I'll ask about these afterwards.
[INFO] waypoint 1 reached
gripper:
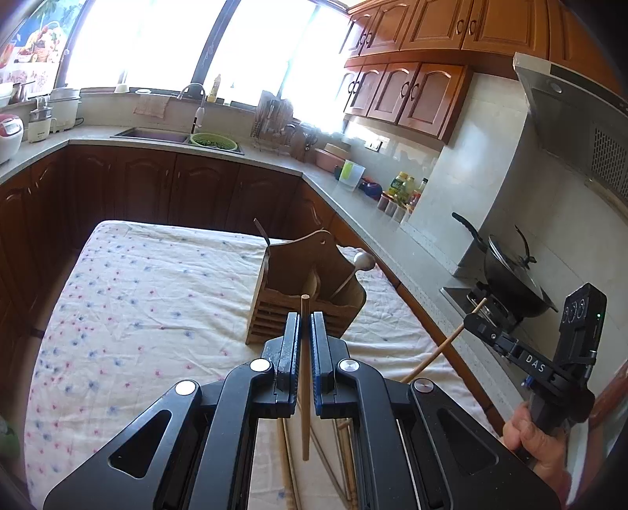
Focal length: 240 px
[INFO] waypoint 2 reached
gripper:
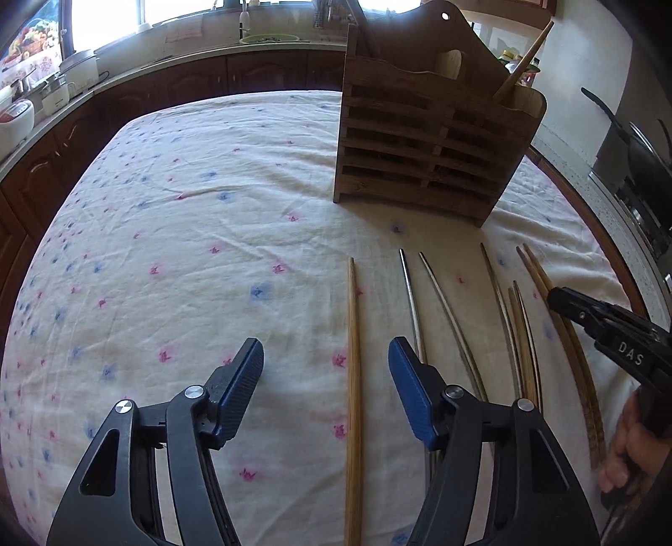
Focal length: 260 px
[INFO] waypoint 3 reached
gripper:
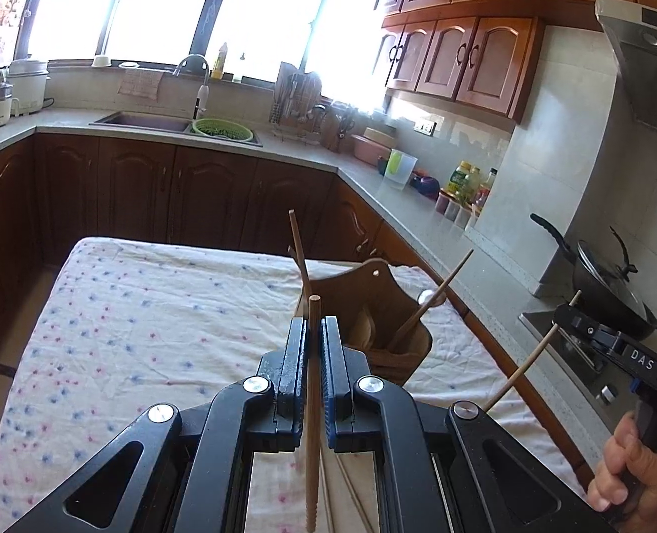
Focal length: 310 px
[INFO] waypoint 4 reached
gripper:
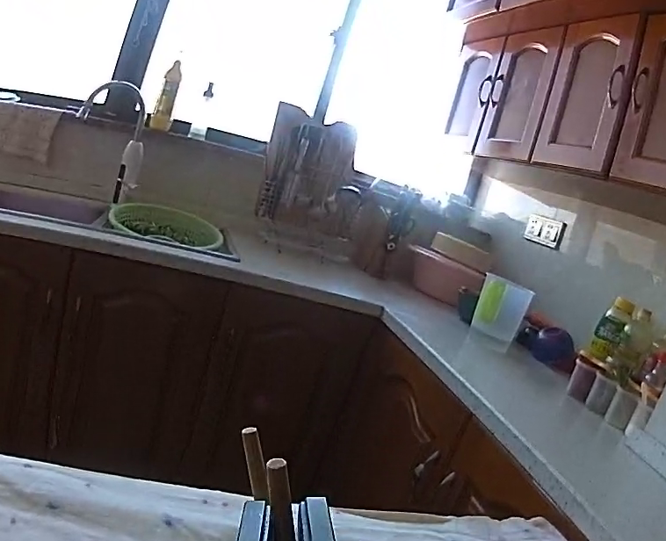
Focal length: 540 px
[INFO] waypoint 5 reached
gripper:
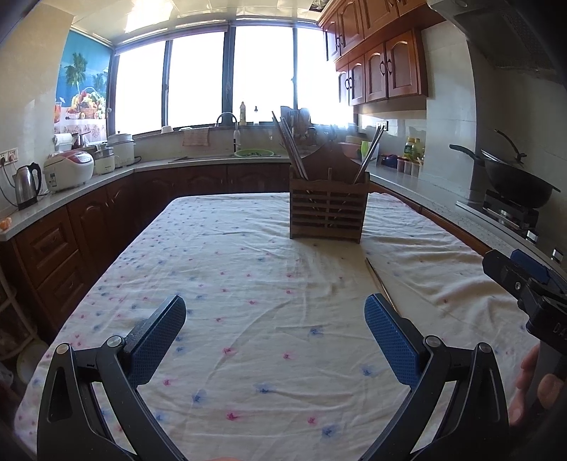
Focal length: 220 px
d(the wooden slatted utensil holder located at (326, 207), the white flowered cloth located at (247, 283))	20 cm
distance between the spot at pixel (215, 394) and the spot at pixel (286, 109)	191 cm
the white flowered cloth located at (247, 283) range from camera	29 cm
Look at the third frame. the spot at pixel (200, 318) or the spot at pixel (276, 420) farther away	The spot at pixel (200, 318)
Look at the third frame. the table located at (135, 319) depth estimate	36 cm
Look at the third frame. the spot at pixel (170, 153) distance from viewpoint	107 cm
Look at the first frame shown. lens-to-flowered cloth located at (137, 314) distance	31 cm
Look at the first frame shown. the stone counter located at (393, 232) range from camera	96 cm
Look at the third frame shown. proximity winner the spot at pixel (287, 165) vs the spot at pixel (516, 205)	The spot at pixel (516, 205)
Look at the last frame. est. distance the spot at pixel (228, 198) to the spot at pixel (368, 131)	177 cm
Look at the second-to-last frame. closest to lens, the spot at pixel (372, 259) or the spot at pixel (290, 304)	The spot at pixel (290, 304)
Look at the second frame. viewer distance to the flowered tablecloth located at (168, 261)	15 cm
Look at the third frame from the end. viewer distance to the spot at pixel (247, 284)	52 cm
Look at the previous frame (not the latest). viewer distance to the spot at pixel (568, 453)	71 cm
